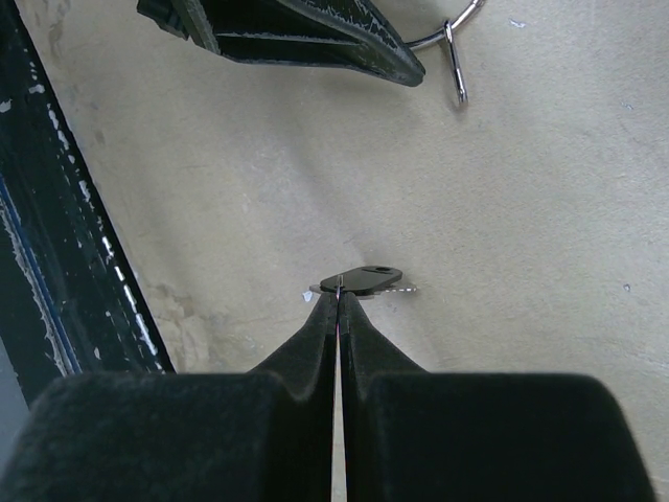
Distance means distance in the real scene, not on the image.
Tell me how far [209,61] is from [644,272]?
0.229 m

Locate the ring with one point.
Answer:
(450, 37)

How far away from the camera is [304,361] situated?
0.084 meters

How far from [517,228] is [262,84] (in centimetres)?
14.3

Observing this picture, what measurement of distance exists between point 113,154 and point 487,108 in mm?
211

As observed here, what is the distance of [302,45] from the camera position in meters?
0.158

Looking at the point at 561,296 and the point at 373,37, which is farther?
the point at 561,296

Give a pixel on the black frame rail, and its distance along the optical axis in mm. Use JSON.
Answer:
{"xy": [52, 261], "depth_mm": 258}

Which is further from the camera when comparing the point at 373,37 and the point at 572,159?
the point at 572,159

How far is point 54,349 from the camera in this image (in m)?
0.256

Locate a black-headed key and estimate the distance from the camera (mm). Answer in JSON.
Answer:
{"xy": [366, 279], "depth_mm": 167}

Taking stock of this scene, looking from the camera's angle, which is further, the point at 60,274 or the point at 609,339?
the point at 60,274

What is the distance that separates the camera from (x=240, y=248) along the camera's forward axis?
219 mm

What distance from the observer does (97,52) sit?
244 mm

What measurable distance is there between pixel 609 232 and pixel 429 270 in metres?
0.074

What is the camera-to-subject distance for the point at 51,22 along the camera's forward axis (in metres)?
0.254

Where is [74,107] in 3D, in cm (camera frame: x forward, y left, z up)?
(25.2, 16.6, 9.3)

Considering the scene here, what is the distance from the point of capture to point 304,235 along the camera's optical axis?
207 millimetres

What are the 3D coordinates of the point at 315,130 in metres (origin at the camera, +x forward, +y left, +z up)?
(0.202, 0.013, 0.062)

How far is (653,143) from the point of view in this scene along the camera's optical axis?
0.517ft
